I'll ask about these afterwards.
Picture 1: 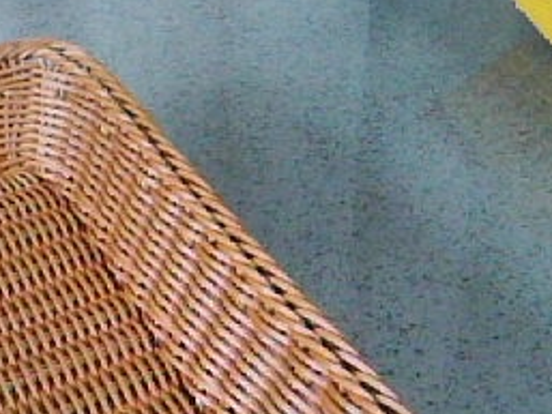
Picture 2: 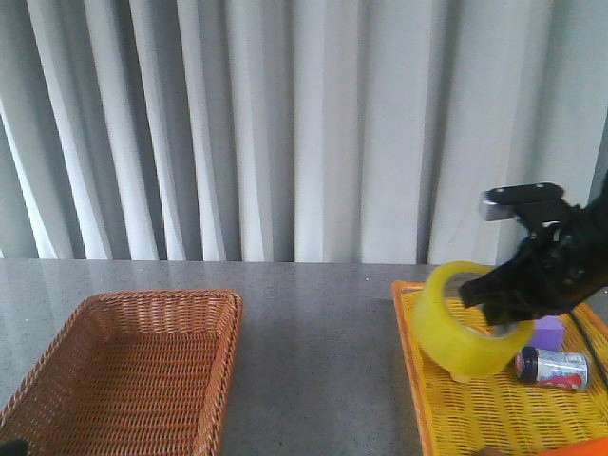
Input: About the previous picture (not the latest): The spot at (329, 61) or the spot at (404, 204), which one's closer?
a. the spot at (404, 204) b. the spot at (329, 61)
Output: a
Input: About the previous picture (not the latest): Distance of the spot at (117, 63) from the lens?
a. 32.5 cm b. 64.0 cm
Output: b
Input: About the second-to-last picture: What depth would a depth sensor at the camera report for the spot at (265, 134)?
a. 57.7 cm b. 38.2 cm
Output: a
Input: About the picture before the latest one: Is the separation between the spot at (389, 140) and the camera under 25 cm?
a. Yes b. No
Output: b
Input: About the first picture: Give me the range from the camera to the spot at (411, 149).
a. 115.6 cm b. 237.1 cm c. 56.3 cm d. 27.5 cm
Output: c
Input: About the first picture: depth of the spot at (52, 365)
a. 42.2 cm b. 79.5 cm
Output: a
